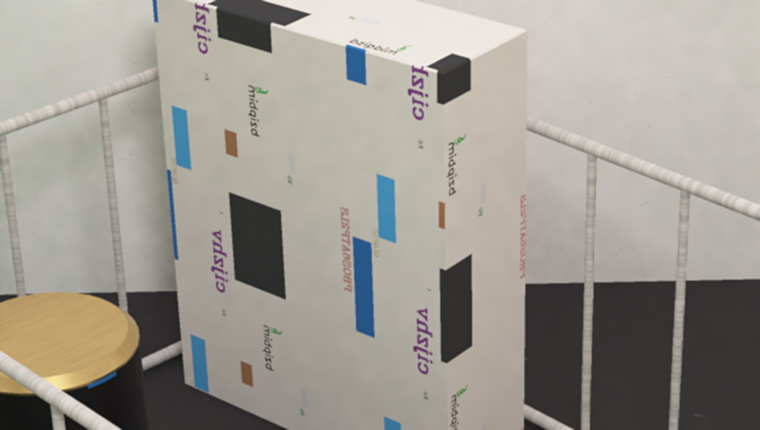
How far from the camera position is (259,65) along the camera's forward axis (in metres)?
0.807

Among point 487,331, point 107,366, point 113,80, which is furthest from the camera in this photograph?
point 113,80

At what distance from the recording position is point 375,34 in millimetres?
779

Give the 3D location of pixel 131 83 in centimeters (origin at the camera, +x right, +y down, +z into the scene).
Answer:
(-11.2, -5.9, 86.9)

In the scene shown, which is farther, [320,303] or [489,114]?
[320,303]

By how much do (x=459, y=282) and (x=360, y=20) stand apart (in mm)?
115

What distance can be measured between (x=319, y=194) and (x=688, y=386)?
0.709 ft

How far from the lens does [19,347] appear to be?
744 millimetres

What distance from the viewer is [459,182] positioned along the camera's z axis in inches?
30.36

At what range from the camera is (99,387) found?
731mm

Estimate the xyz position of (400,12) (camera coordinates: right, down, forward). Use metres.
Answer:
(0.008, -0.083, 0.799)

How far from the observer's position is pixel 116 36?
94.1 cm

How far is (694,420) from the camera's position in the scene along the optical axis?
2.902ft

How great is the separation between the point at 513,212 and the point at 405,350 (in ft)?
0.242

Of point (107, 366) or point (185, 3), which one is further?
point (185, 3)

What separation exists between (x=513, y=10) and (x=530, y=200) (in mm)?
103

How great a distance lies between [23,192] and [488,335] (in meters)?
0.284

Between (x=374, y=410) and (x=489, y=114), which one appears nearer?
(x=489, y=114)

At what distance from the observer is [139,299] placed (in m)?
0.999

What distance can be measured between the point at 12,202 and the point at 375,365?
0.174m

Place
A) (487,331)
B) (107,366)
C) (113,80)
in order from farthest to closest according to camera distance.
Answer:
(113,80) > (487,331) > (107,366)

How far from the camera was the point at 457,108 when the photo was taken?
2.480 ft

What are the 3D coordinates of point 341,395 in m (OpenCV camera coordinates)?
(-0.017, 0.080, 0.852)
